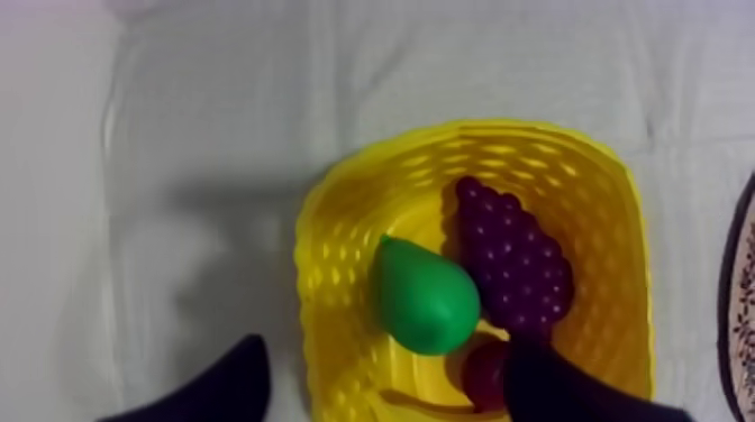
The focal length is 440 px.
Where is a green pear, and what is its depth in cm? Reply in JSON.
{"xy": [425, 297], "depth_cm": 27.2}
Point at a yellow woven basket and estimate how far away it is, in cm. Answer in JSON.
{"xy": [337, 225], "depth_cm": 26.6}
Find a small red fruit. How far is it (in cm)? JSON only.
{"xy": [485, 376], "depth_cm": 29.1}
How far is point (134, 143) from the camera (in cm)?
39.1
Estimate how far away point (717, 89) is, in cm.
30.2
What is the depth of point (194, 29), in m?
0.389
